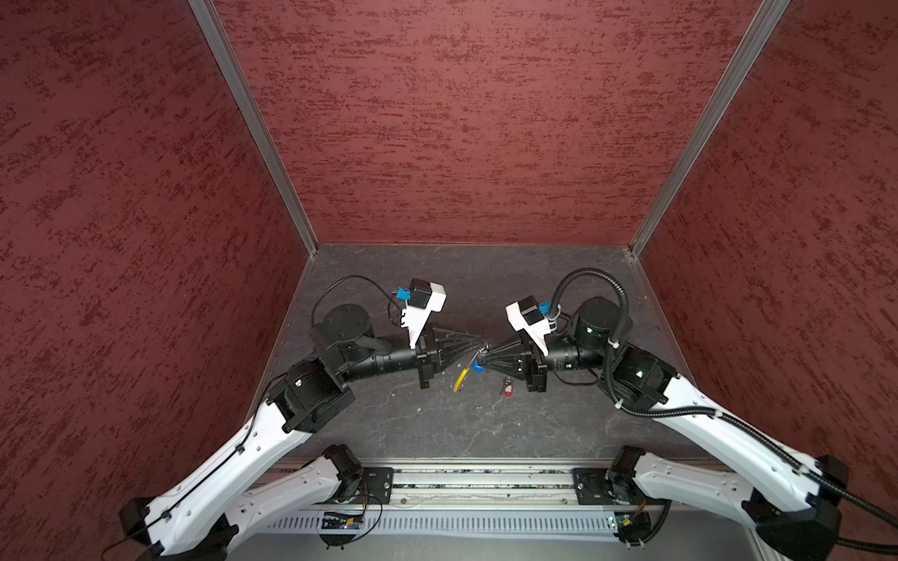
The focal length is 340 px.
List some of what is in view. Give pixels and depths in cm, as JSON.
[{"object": "aluminium mounting rail", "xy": [415, 487], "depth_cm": 76.7}, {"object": "white slotted cable duct", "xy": [376, 524], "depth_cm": 69.8}]
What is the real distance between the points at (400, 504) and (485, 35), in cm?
105.0
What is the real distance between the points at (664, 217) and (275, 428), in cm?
121.3
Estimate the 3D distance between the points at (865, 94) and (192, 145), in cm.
125.6
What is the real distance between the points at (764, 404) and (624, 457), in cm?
36.1
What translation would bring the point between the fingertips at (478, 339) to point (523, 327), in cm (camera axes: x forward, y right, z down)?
-2.7, 6.5, -2.3
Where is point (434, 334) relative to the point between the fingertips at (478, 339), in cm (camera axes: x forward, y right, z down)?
-3.7, -6.5, -1.5
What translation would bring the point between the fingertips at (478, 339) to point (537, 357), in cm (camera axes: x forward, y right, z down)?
-0.7, 9.0, 2.7
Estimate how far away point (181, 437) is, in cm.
68.4
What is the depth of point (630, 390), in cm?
48.0
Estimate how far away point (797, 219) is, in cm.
68.1
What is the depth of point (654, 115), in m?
0.910
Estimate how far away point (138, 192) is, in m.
0.589
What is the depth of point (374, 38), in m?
0.760
